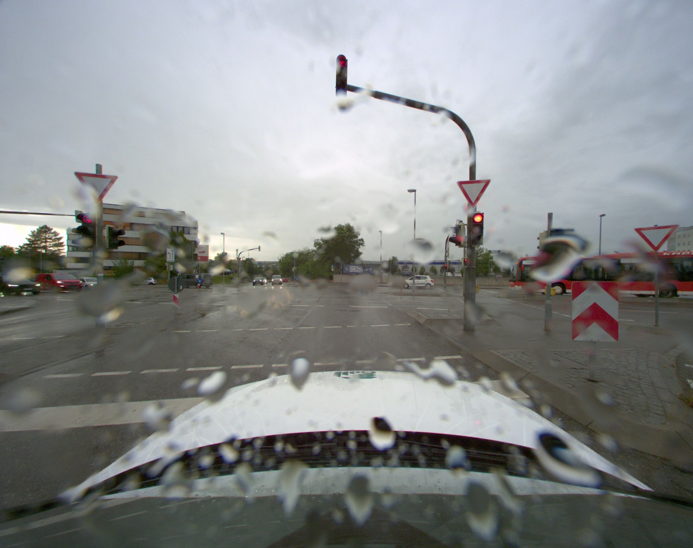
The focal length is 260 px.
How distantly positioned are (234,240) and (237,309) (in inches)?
1262

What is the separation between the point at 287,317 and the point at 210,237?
116 feet

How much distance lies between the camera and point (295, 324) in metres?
7.98

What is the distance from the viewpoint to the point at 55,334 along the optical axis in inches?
284

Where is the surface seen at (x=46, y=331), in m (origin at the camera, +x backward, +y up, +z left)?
(-7.50, -1.69, 8.81)

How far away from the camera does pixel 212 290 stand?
10073 millimetres

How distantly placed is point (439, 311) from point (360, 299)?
661cm

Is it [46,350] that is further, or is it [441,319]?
[441,319]

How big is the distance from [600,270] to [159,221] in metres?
75.0

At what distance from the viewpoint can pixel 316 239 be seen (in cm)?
5933

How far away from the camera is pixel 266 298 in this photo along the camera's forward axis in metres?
17.4

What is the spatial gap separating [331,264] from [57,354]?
155 feet

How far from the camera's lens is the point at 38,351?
533 cm

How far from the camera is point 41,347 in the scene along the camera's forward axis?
223 inches

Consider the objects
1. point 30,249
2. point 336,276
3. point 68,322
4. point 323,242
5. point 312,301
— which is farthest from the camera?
point 30,249

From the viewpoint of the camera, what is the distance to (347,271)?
45431mm

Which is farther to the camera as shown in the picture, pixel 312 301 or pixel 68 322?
pixel 312 301

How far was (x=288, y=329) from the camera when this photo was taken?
723cm

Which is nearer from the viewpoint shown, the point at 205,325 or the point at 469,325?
the point at 469,325

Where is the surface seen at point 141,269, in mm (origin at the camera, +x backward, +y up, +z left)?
(-57985, 597, 47040)

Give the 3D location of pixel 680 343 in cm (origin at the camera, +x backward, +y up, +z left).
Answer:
(-590, -160, -749)

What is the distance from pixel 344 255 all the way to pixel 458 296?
32.7 metres

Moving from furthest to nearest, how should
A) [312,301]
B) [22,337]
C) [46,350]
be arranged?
[312,301] > [22,337] > [46,350]
